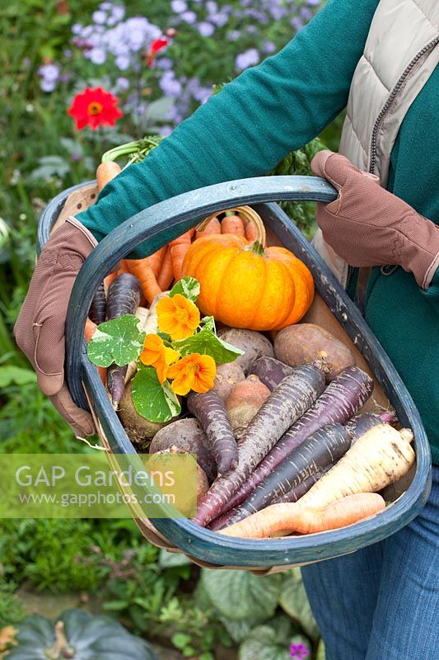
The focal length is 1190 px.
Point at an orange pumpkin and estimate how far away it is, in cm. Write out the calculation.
Position in the image: (248, 283)
Endpoints: (185, 258), (309, 304)
Apparent span = sqrt((309 - 185)**2 + (304 - 258)**2) = 132 px
Actual span ~ 13.6 cm
Distance = focal length * actual span / apparent span = 1190 * 13.6 / 132 = 122.6 cm
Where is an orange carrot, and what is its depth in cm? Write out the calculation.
Position in the image: (306, 517)
Endpoints: (219, 532), (384, 504)
Apparent span = sqrt((384 - 219)**2 + (532 - 504)**2) = 167 px
Actual span ~ 14.4 cm
Distance = focal length * actual span / apparent span = 1190 * 14.4 / 167 = 102.6 cm
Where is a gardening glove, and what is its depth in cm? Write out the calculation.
Position in the image: (52, 318)
Endpoints: (67, 219), (75, 433)
Apparent span = sqrt((75 - 67)**2 + (433 - 219)**2) = 214 px
Actual span ~ 20.0 cm
Distance = focal length * actual span / apparent span = 1190 * 20.0 / 214 = 111.2 cm
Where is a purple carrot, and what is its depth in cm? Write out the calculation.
Position in the image: (263, 434)
Endpoints: (198, 523), (316, 366)
Apparent span = sqrt((316 - 198)**2 + (523 - 366)**2) = 196 px
Actual span ~ 18.3 cm
Distance = focal length * actual span / apparent span = 1190 * 18.3 / 196 = 111.1 cm
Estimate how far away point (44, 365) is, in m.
1.096
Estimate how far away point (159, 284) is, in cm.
133.3
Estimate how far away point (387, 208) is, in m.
1.064
